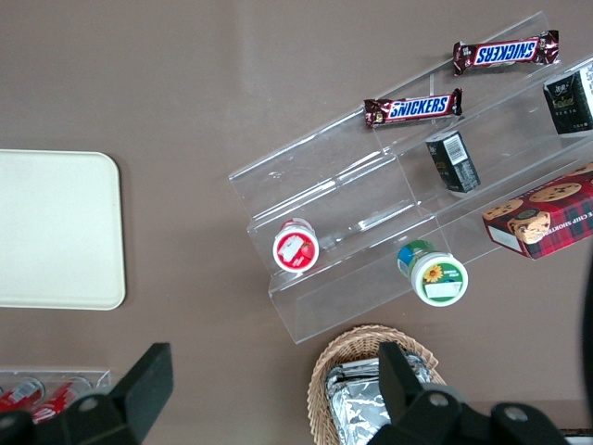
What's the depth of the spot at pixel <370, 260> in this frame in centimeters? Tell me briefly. 55.9 centimetres, roughly.
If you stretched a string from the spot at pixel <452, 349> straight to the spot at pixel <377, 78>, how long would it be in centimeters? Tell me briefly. Around 44.3 centimetres, point to point.
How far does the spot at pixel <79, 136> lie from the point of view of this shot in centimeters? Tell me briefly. 55.4 centimetres from the camera.
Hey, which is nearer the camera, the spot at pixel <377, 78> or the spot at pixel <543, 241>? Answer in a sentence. The spot at pixel <543, 241> is closer.
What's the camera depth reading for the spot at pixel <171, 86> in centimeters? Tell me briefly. Depth: 53.6 centimetres.
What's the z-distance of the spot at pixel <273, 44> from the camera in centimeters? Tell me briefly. Depth: 52.2 centimetres.
